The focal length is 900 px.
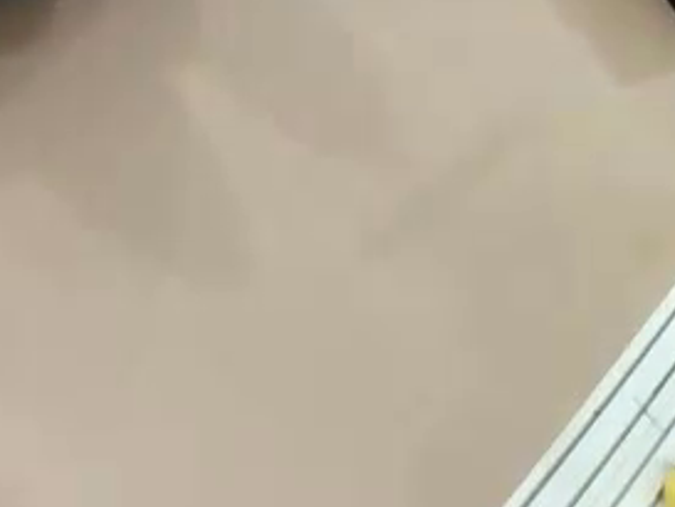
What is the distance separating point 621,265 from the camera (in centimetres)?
54.2

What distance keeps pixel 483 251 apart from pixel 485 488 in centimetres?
13.4

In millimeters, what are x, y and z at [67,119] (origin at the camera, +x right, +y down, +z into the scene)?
(-136, -68, 437)

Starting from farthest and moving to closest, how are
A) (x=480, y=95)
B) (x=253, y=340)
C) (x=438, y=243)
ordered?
(x=480, y=95) → (x=438, y=243) → (x=253, y=340)

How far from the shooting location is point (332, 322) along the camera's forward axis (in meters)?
0.462

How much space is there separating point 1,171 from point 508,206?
0.283 metres

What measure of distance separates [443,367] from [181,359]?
0.142 m

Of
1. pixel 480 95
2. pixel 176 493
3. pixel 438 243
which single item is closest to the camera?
pixel 176 493

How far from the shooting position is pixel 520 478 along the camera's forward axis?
479 millimetres

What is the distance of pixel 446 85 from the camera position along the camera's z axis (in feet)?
1.724

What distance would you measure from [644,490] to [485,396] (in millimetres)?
271

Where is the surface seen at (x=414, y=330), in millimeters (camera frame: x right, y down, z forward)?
(41, 41, 478)

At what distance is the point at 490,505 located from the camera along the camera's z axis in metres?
0.468

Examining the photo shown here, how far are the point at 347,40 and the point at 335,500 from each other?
255 mm

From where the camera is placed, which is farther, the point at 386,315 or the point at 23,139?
the point at 386,315

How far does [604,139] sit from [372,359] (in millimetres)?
224

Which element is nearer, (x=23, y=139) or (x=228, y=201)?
(x=23, y=139)

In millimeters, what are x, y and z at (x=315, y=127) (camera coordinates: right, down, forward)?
(-13, -69, 486)

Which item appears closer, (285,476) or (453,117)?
(285,476)

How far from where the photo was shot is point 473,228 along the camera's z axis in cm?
50.7

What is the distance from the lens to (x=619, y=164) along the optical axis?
22.13 inches

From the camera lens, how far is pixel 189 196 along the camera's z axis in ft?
1.480

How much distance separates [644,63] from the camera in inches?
23.36
